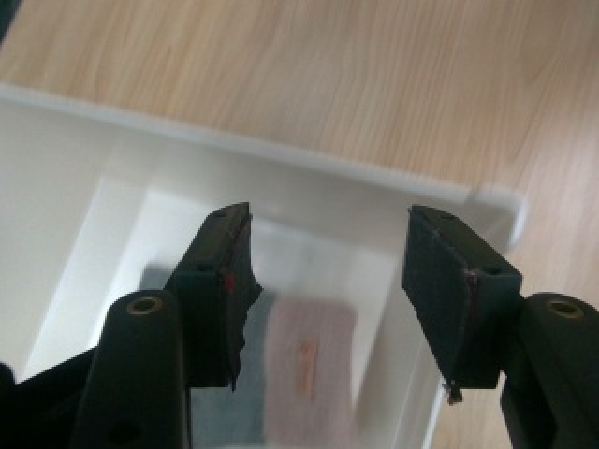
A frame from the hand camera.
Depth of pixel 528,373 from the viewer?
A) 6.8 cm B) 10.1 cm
A) 6.8 cm
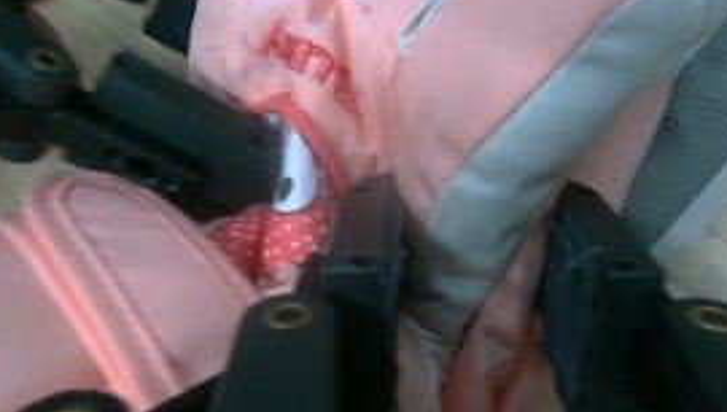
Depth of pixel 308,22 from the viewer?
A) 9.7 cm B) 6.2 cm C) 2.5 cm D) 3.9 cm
A) 9.7 cm
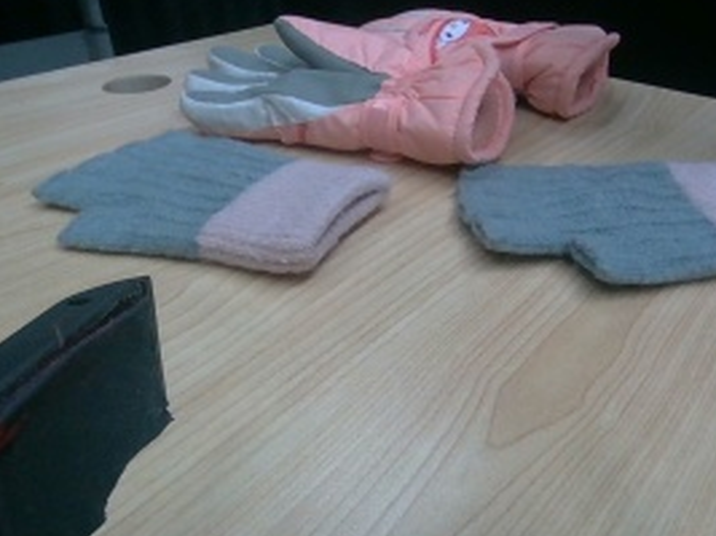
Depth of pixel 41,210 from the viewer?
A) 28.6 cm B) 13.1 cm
A) 28.6 cm
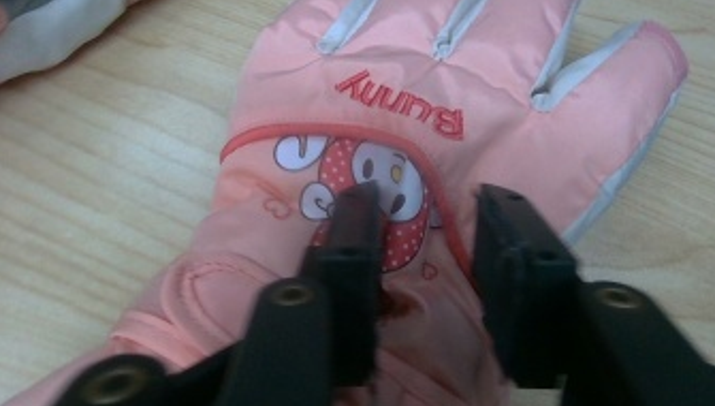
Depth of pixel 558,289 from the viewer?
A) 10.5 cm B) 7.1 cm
B) 7.1 cm
